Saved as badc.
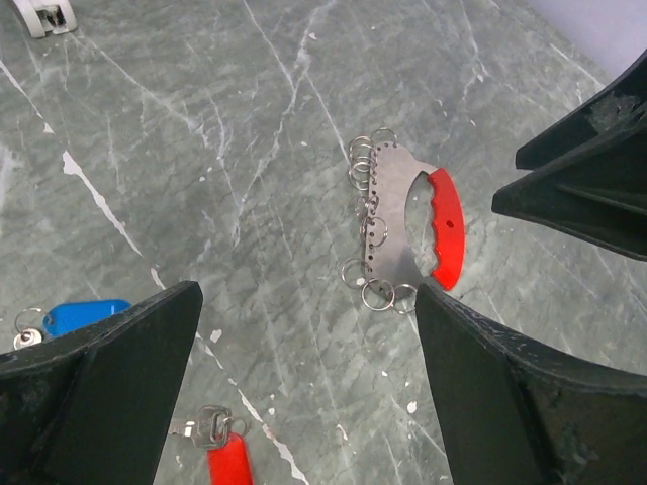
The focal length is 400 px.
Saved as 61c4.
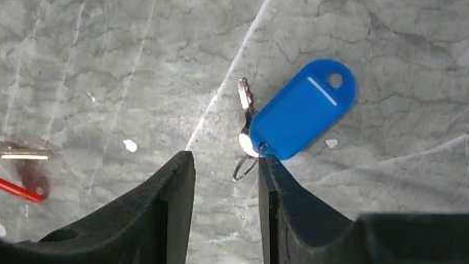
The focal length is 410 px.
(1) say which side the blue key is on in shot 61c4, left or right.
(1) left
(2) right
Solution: 2
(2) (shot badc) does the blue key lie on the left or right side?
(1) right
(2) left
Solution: 2
